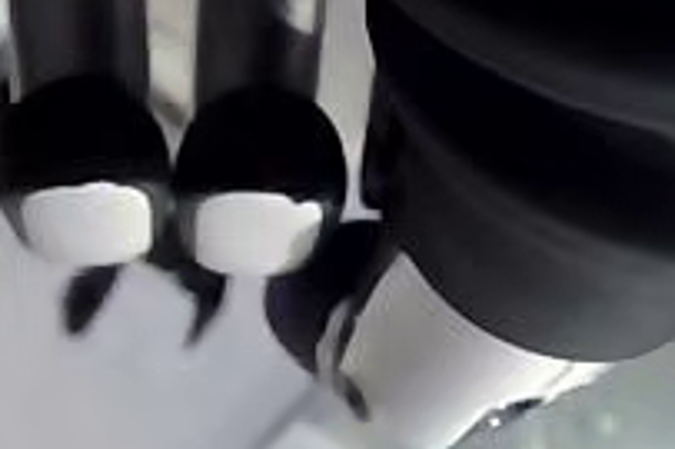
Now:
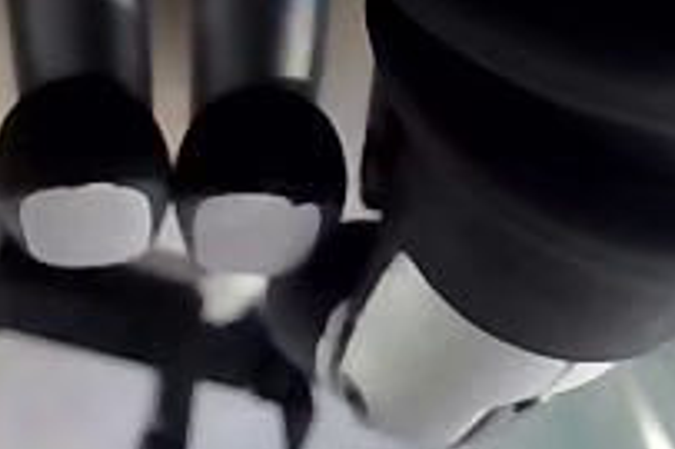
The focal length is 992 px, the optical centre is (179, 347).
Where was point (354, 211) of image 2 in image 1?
on the gripper
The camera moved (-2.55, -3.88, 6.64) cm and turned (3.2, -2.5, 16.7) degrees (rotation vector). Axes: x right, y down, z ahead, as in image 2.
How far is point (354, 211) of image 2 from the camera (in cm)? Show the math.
Same point in image 1: it moves with the camera, so can't triangulate
Depth ~ 11.1 cm
